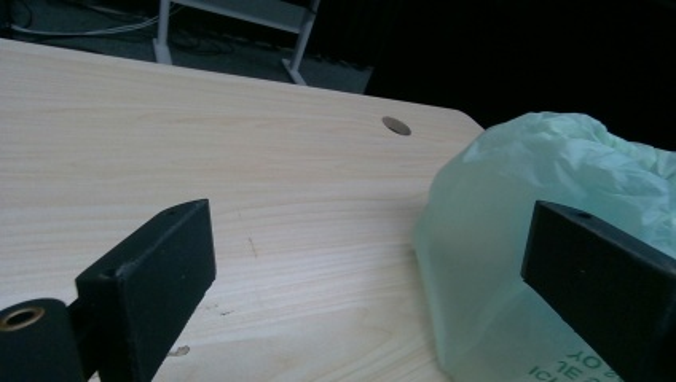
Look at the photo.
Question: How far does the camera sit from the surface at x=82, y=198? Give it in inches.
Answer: ~9.4 in

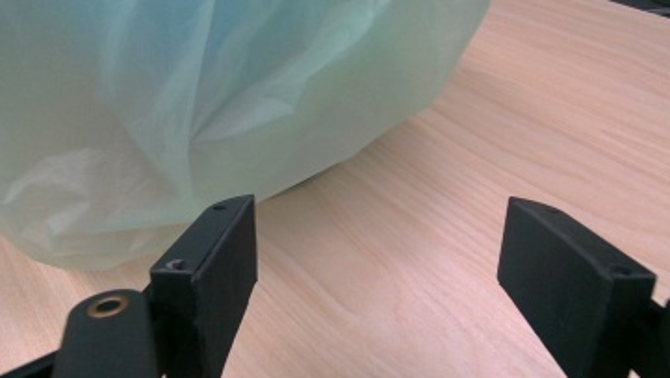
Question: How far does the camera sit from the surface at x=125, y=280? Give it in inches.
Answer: ~7.5 in

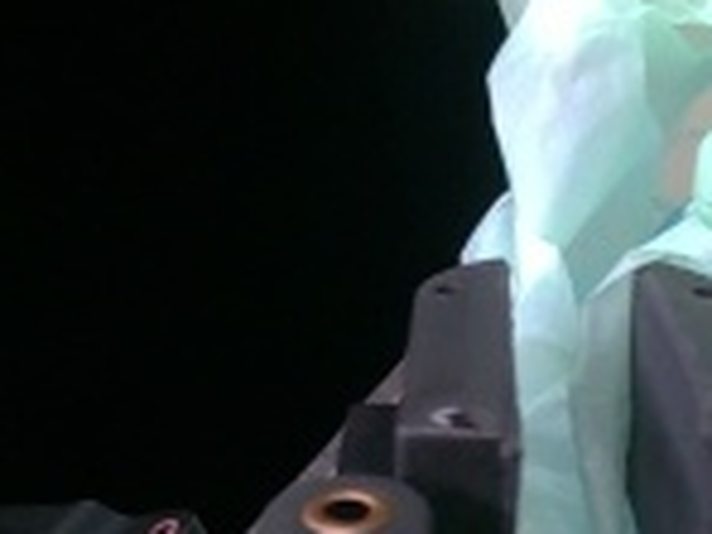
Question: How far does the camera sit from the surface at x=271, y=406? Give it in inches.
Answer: ~43.8 in

